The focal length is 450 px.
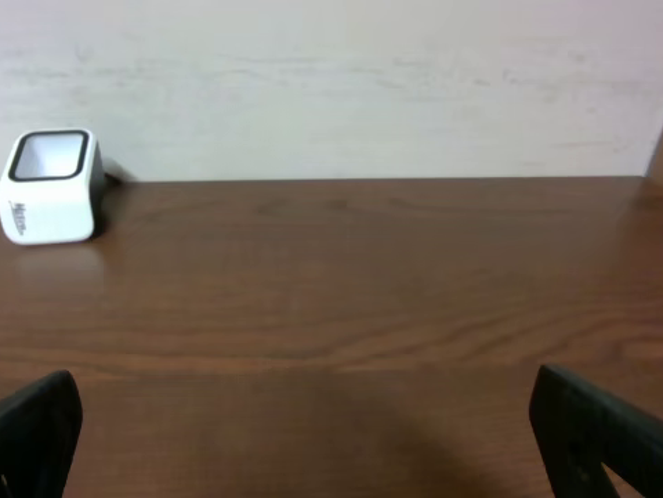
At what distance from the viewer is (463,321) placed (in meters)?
0.369

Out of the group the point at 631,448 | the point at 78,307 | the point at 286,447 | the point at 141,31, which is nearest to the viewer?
the point at 631,448

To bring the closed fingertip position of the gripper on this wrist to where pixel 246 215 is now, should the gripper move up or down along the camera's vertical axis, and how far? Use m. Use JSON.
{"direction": "up", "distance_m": 0.073}

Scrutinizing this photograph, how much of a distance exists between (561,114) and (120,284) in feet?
1.866

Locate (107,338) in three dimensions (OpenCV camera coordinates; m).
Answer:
(-0.172, 0.068, 0.331)

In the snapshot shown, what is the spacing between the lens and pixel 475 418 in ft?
0.949

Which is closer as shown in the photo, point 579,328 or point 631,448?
point 631,448

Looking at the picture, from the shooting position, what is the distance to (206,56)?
0.511m

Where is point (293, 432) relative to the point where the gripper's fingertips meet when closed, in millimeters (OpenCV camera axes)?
(-16, 77, 178)

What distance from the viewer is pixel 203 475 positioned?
0.804 ft

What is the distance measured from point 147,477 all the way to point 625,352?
34.1cm

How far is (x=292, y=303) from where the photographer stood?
37.7cm

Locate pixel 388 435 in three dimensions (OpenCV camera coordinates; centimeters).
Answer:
(3.4, 11.3, 27.5)

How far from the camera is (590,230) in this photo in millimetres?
513

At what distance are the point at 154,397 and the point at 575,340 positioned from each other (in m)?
0.313

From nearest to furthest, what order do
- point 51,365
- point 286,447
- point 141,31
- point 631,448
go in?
1. point 631,448
2. point 286,447
3. point 51,365
4. point 141,31

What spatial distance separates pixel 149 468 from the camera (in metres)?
0.246

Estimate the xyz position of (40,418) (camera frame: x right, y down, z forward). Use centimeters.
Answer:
(-5.2, 3.1, 7.6)

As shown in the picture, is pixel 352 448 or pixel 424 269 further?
pixel 424 269

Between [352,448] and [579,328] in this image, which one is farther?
[579,328]

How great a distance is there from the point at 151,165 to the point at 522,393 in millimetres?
491

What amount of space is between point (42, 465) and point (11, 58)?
0.577 meters

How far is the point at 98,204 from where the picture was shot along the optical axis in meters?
0.479

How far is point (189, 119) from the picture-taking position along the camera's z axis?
1.788 ft

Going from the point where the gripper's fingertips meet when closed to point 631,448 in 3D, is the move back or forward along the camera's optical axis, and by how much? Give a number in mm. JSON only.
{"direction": "back", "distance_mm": 23}

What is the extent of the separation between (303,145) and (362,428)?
39.3 centimetres

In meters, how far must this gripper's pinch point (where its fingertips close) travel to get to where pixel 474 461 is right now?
0.210
